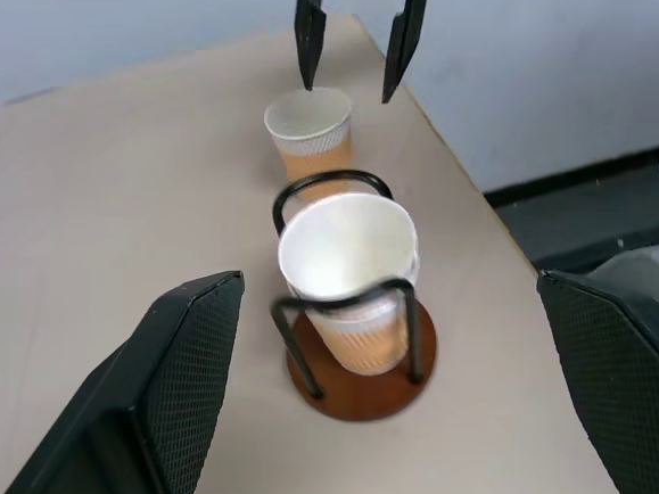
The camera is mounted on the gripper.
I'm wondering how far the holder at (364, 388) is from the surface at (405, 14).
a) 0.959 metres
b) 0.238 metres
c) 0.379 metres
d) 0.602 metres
b
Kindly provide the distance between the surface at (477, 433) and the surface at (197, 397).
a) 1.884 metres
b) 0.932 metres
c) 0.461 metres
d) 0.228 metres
d
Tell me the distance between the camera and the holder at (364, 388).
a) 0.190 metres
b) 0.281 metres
b
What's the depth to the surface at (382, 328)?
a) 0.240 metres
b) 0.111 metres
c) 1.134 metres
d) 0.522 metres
a
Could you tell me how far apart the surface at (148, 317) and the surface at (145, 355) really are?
0.011 metres
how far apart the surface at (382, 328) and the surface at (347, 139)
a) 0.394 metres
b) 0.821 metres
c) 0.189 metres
c
